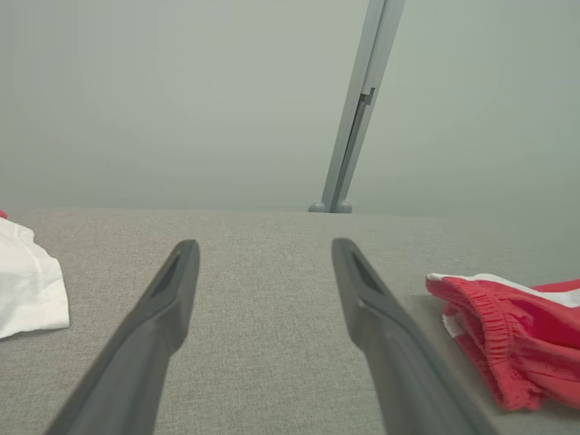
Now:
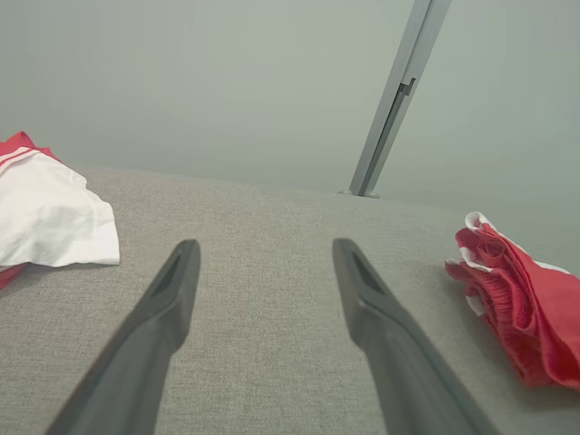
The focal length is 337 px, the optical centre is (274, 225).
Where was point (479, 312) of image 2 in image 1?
[454, 333]
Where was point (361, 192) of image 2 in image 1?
[332, 208]
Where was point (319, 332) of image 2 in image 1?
[286, 379]
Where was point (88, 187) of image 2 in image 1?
[36, 239]
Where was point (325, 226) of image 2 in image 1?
[292, 253]
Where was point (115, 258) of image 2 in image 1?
[65, 320]
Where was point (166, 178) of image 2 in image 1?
[124, 217]
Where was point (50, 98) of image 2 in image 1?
[1, 137]
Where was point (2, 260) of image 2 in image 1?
out of view
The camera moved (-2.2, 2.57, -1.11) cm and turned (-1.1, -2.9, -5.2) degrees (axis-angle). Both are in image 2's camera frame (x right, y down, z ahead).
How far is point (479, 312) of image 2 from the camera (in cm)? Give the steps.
In image 1: (454, 333)
Lens distortion: small
Without the rotation = (454, 333) rotated by (1.1, 2.9, 5.2) degrees = (465, 346)
Parallax in y = 346 - 312 = 34 px
Pixels from centre = 346 - 225 = 121 px
Depth = (focal length * move down - pixels from centre * move ahead) / parallax = (337 * 2.57 - 121 * (-1.11)) / 34 = (866.09 - (-134.31)) / 34 = 1000.4 / 34 = 29.4 cm
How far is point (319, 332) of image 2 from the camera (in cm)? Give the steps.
In image 1: (286, 379)
Lens distortion: small
Without the rotation = (286, 379) rotated by (1.1, 2.9, 5.2) degrees = (289, 373)
Parallax in y = 373 - 332 = 41 px
Pixels from centre = 373 - 225 = 148 px
Depth = (focal length * move down - pixels from centre * move ahead) / parallax = (337 * 2.57 - 148 * (-1.11)) / 41 = (866.09 - (-164.28)) / 41 = 1030.37 / 41 = 25.1 cm
